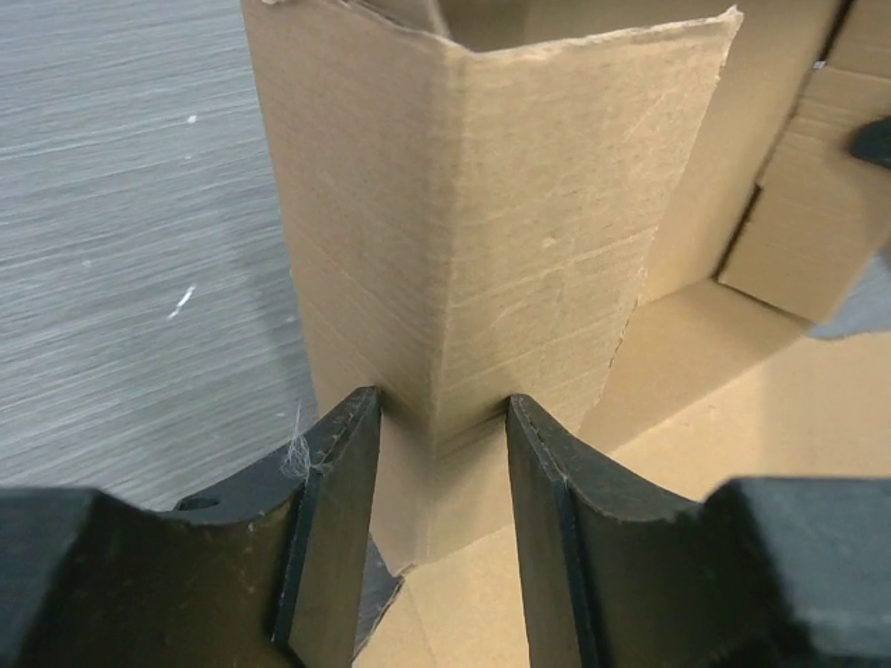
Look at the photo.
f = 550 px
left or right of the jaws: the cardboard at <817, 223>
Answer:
Right.
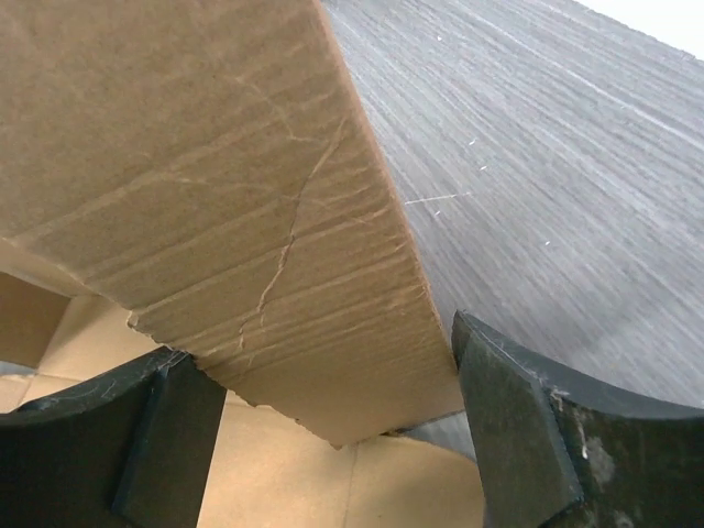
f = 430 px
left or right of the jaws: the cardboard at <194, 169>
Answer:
Left.
